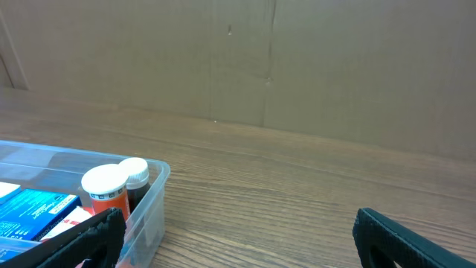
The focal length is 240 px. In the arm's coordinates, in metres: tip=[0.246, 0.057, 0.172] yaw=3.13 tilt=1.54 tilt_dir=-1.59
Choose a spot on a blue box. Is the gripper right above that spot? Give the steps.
Blue box: at (33, 211)
Going straight down, the gripper lands: below the image
Offset right in the image ≈ -0.243 m
Offset up in the image ≈ 0.153 m
Image right, in the arm's axes = (cos(yaw), sin(yaw)) = (cos(3.13), sin(3.13)) = (-1.000, 0.012)
Image up, in the arm's axes = (-sin(yaw), cos(yaw)) = (-0.012, -1.000)
Move = offset right × image right + offset up × image up = -0.243 × (-1.000, 0.012) + 0.153 × (-0.012, -1.000) = (0.241, -0.156) m
Goal = tip + move = (0.246, 0.057) + (0.241, -0.156) = (0.487, -0.099) m
Distance to move = √(0.241² + (-0.156)²) = 0.287 m
Lined up (within 0.02 m)? 0.287 ≥ 0.02, so no
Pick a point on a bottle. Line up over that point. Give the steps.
Bottle: at (134, 166)
Going straight down, the gripper lands: below the image
Offset right in the image ≈ -0.103 m
Offset up in the image ≈ 0.142 m
Image right, in the arm's axes = (cos(yaw), sin(yaw)) = (cos(3.13), sin(3.13)) = (-1.000, 0.012)
Image up, in the arm's axes = (-sin(yaw), cos(yaw)) = (-0.012, -1.000)
Move = offset right × image right + offset up × image up = -0.103 × (-1.000, 0.012) + 0.142 × (-0.012, -1.000) = (0.101, -0.143) m
Goal = tip + move = (0.246, 0.057) + (0.101, -0.143) = (0.347, -0.086) m
Distance to move = √(0.101² + (-0.143)²) = 0.175 m
Lined up before the move (within 0.02 m)? 0.175 ≥ 0.02, so no
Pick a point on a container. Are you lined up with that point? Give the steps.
Container: at (39, 167)
Going straight down, the gripper lands: below the image
Offset right in the image ≈ -0.263 m
Offset up in the image ≈ 0.202 m
Image right, in the arm's axes = (cos(yaw), sin(yaw)) = (cos(3.13), sin(3.13)) = (-1.000, 0.012)
Image up, in the arm's axes = (-sin(yaw), cos(yaw)) = (-0.012, -1.000)
Move = offset right × image right + offset up × image up = -0.263 × (-1.000, 0.012) + 0.202 × (-0.012, -1.000) = (0.261, -0.205) m
Goal = tip + move = (0.246, 0.057) + (0.261, -0.205) = (0.507, -0.148) m
Distance to move = √(0.261² + (-0.205)²) = 0.332 m
Lined up (within 0.02 m)? 0.332 ≥ 0.02, so no
